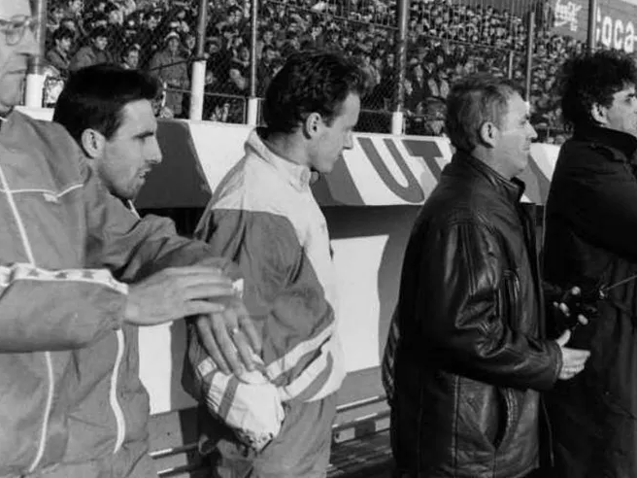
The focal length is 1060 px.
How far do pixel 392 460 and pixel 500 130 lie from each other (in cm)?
250

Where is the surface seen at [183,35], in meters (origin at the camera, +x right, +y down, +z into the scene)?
(-0.73, -1.10, 5.73)

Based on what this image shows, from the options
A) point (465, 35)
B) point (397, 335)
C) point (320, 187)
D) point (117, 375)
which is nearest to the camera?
point (117, 375)

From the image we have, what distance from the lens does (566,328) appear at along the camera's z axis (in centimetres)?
349

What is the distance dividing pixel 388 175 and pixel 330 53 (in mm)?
2341

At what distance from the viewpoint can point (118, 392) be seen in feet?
8.90

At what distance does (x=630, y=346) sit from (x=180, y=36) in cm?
316

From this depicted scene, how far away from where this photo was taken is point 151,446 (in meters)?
4.71

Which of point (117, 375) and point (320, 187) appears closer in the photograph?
point (117, 375)

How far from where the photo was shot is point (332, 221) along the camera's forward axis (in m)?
5.66

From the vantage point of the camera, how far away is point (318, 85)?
3115 millimetres

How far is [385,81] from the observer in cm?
637

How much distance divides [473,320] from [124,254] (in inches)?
48.7

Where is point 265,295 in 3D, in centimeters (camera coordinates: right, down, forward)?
(-14, 15, 283)

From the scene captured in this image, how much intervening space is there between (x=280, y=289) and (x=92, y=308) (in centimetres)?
121

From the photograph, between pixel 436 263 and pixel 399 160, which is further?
pixel 399 160

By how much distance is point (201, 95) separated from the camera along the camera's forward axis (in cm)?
547

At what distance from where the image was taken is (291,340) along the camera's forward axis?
2.92 meters

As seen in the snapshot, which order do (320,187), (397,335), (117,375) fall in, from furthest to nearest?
(320,187) → (397,335) → (117,375)

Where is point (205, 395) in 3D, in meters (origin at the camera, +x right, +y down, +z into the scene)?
(-0.30, 0.41, 2.80)

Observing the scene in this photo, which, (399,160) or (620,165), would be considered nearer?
(620,165)

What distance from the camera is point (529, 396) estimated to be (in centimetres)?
322

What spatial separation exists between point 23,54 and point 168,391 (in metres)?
3.08
